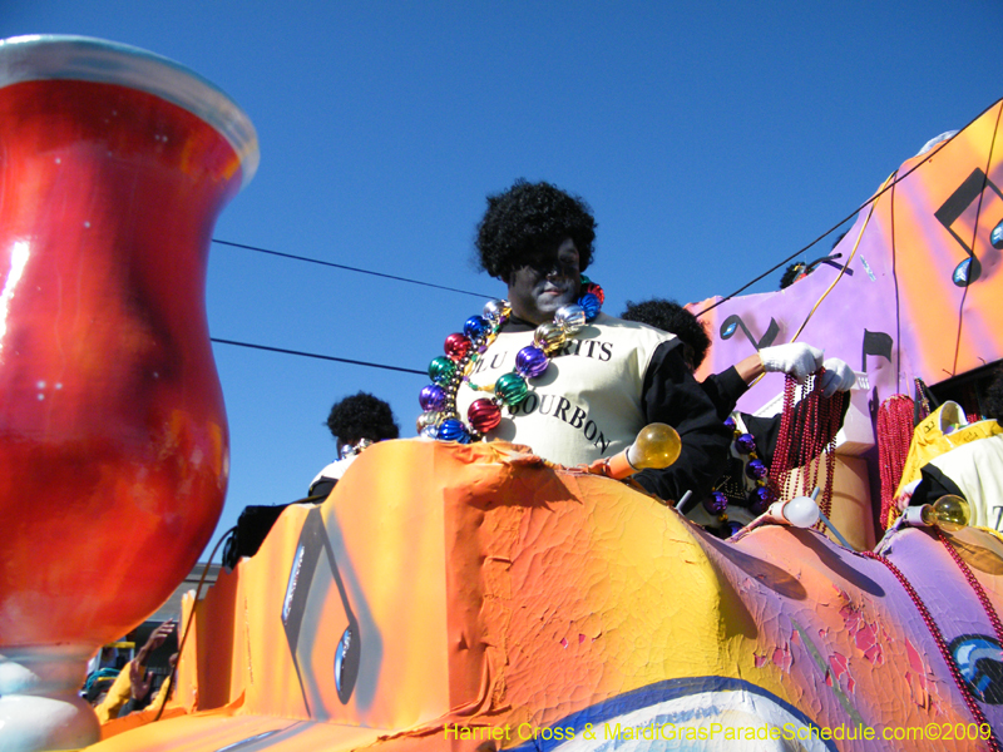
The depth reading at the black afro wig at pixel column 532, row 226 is 2.7 m.
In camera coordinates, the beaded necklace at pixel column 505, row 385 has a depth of 2.4 m.
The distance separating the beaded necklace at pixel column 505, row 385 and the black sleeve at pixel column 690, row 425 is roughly 0.4 m.
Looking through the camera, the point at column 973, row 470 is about 3.1 m away.
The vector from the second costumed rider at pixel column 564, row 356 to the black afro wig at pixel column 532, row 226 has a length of 0.5 m.
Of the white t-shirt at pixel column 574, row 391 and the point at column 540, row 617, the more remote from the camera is the white t-shirt at pixel column 574, row 391.
